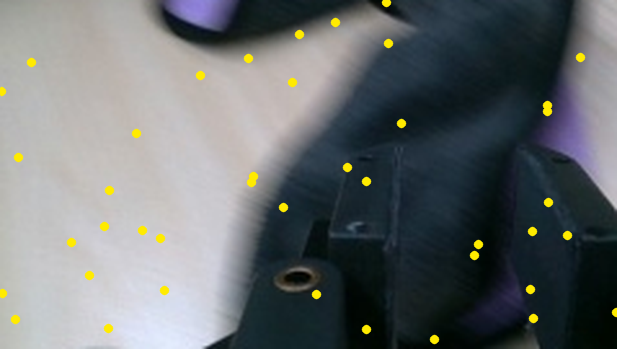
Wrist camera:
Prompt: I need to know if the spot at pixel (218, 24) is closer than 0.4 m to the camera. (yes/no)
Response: yes

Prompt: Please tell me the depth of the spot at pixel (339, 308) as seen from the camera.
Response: 0.067 m

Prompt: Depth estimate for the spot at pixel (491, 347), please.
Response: 0.163 m

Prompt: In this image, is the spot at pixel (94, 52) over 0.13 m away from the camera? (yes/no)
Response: yes

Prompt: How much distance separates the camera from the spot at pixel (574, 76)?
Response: 0.217 m

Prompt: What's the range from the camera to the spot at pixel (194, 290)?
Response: 0.198 m

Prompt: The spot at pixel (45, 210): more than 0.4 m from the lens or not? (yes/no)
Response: no

